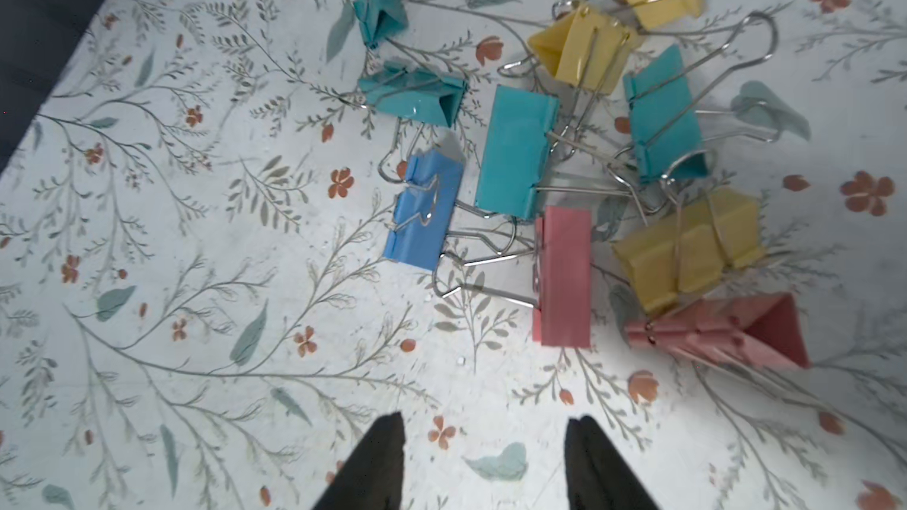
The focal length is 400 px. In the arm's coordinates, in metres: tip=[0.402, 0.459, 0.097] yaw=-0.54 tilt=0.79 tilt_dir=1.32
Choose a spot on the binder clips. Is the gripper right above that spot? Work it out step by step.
Binder clips: at (515, 150)
Going straight down, the gripper lands at: (544, 392)
Error right in the image ≈ -0.005 m
Error up in the image ≈ 0.095 m
Image right, in the arm's axes = (cos(yaw), sin(yaw)) = (cos(-0.54), sin(-0.54)) = (0.858, -0.514)
Image up, in the arm's axes = (-sin(yaw), cos(yaw)) = (0.514, 0.858)
Move = error right × image right + error up × image up = -0.005 × (0.858, -0.514) + 0.095 × (0.514, 0.858) = (0.045, 0.084) m
Goal = tip + move = (0.402, 0.459) + (0.045, 0.084) = (0.447, 0.543) m
Distance to move = √(0.045² + 0.084²) = 0.095 m
Lined up (within 0.02 m)? 0.095 ≥ 0.02, so no
